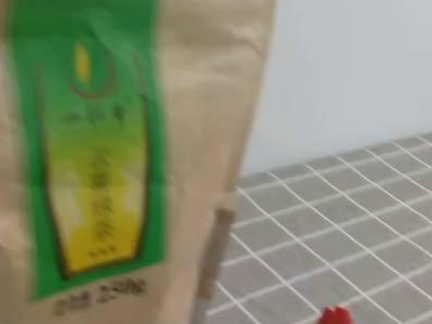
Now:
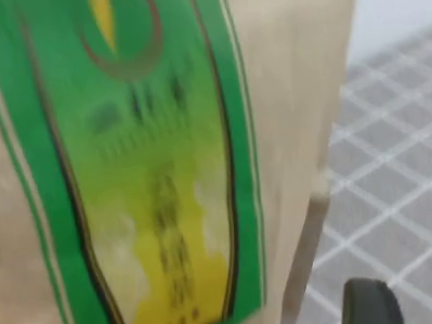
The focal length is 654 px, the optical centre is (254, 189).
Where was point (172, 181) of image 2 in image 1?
[106, 161]
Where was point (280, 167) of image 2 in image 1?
[184, 173]
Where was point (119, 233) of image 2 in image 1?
[69, 183]
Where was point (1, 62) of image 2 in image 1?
[20, 77]
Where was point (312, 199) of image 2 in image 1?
[221, 209]
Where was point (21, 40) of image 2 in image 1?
[32, 68]
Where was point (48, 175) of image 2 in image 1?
[33, 139]
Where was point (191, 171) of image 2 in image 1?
[119, 159]
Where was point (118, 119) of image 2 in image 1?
[78, 119]
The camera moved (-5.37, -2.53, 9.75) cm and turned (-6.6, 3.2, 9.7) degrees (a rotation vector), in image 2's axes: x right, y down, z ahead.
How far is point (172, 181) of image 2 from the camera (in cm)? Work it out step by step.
In image 1: (106, 161)
Lens distortion: small
With the camera's turn undone = (106, 161) rotated by (6.6, -3.2, -9.7) degrees = (56, 113)
Parallax in x = 56 - 172 = -116 px
Pixels from centre = 56 - 254 = -198 px
Depth = (focal length × move right - pixels from centre × move ahead) / parallax = (654 × (-5.37) - (-198) × 9.75) / (-116) = (-3511.98 - (-1930.5)) / (-116) = -1581.48 / (-116) = 13.6 cm
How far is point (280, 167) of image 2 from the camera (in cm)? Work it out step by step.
In image 1: (184, 173)
Lens distortion: small
With the camera's turn undone = (184, 173) rotated by (6.6, -3.2, -9.7) degrees = (138, 112)
Parallax in x = 138 - 280 = -142 px
Pixels from centre = 138 - 254 = -116 px
Depth = (focal length × move right - pixels from centre × move ahead) / parallax = (654 × (-5.37) - (-116) × 9.75) / (-142) = (-3511.98 - (-1131)) / (-142) = -2380.98 / (-142) = 16.8 cm
